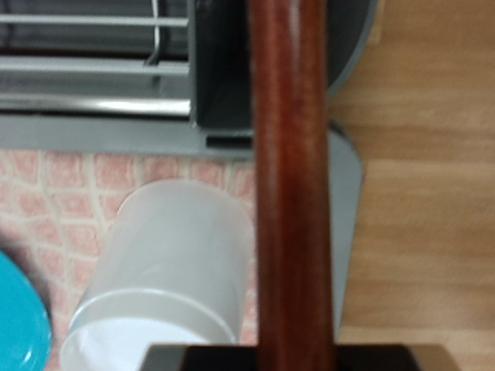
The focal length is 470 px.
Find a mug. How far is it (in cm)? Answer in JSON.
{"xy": [163, 279], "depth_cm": 17.5}
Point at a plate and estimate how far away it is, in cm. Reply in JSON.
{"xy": [13, 328], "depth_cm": 28.0}
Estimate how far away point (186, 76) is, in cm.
22.0
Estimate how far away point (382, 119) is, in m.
0.32
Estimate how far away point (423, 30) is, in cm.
28.9
